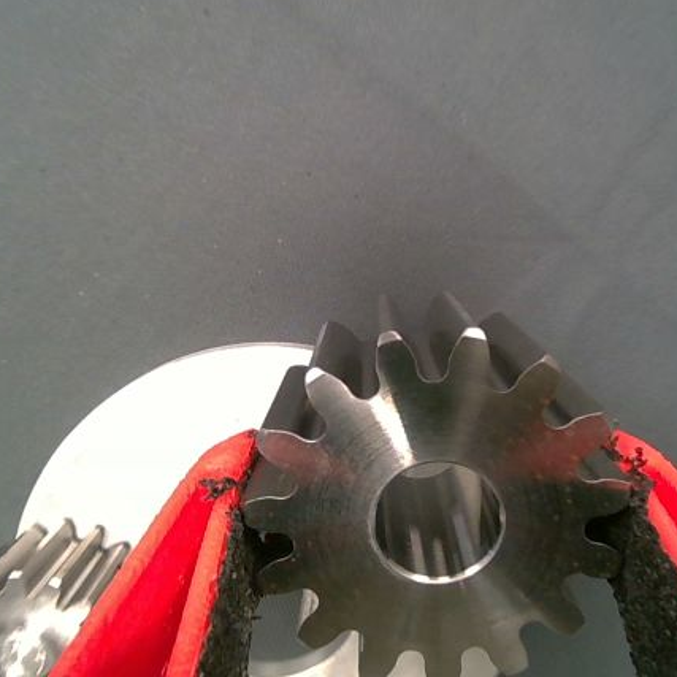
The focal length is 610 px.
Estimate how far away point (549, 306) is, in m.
0.173
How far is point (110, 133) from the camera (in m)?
0.161
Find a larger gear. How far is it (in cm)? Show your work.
Location: (441, 422)
Endpoints: (276, 398), (563, 584)
Apparent span = sqrt((563 - 276)^2 + (584 - 398)^2) = 342 px
True span: about 4.4 cm
Distance from the camera = focal length * true span / apparent span = 610 * 4.4 / 342 = 7.8 cm
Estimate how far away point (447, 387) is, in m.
0.073
